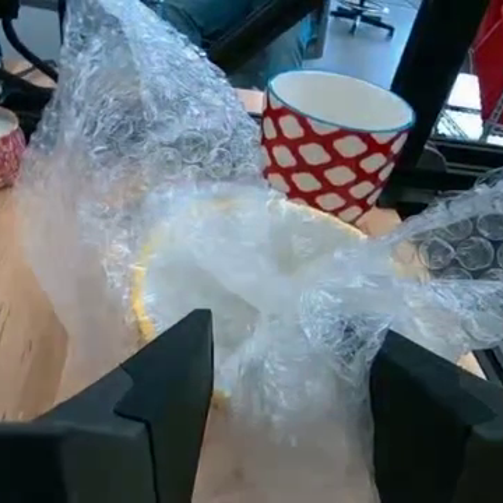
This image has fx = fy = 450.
Suppose the lens faces north horizontally: is the red-and-white patterned cup more to the east or west of the image centre?
east

Which side of the photo is the red-and-white patterned cup not on, left or right?
left

